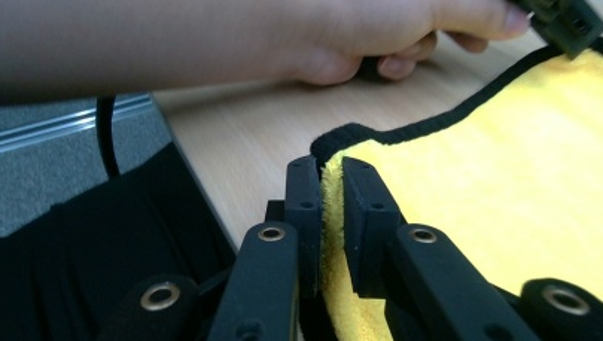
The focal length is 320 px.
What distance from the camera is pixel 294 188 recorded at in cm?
8.8

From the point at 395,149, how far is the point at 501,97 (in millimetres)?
100

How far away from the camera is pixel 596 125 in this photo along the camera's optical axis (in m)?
0.198

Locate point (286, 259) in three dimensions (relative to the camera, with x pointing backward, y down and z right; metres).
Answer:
(-0.062, 0.017, -0.003)

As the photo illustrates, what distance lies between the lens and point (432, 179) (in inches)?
6.39

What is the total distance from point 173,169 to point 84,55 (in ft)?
0.384

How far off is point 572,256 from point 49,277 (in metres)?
0.261

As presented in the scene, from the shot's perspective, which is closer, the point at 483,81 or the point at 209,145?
the point at 209,145

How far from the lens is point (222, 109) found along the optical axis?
0.201 metres

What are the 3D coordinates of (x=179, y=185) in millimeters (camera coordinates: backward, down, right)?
(-235, 11, -89)

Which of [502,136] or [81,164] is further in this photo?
[81,164]

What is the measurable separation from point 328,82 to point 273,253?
0.535 feet

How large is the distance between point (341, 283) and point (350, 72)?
0.150 m

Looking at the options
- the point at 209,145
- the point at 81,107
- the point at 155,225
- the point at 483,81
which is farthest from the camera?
the point at 81,107

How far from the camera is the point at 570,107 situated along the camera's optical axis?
8.19 inches

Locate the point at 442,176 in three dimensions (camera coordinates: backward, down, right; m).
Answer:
(-0.164, 0.003, 0.072)

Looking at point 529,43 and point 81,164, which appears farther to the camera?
point 81,164

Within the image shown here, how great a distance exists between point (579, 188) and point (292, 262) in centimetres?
18.1

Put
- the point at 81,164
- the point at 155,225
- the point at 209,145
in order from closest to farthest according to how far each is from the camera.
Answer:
the point at 209,145
the point at 155,225
the point at 81,164

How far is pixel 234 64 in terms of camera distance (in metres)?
0.173

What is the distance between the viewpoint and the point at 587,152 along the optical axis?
18.4cm

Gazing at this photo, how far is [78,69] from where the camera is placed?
14.5 centimetres

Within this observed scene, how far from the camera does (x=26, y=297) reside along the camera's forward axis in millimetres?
174
